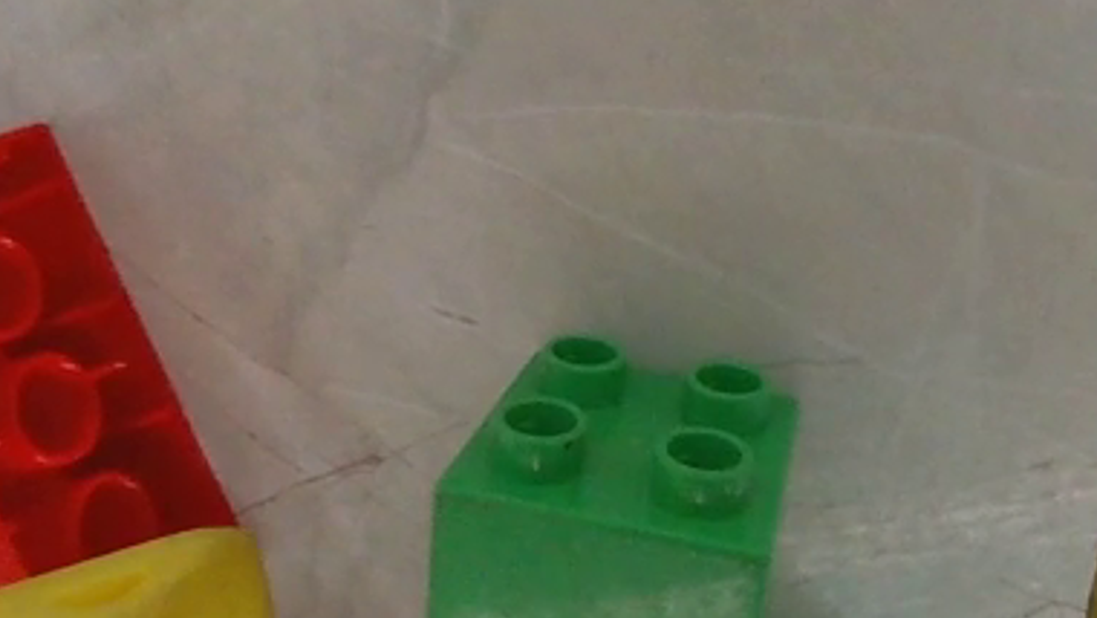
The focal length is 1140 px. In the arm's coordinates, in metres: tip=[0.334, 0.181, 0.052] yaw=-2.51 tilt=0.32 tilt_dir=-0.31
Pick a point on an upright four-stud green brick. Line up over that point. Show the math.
Upright four-stud green brick: at (607, 605)
Going straight down, the gripper lands at: (698, 523)
Offset right in the picture ~ -0.008 m
Offset up in the picture ~ -0.008 m
Picture right, in the arm's axes = (cos(yaw), sin(yaw)) = (cos(-2.51), sin(-2.51)) = (-0.807, -0.590)
Picture up, in the arm's axes = (-sin(yaw), cos(yaw)) = (0.590, -0.807)
Move = offset right * picture right + offset up * picture up = -0.008 * (-0.807, -0.590) + (-0.008) * (0.590, -0.807) = (0.002, 0.011) m
Target = tip + move = (0.334, 0.181) + (0.002, 0.011) = (0.336, 0.192) m
Distance to move = sqrt(0.002**2 + 0.011**2) = 0.011 m
Lined up to begin with (within 0.02 m)? 0.011 < 0.02, so yes
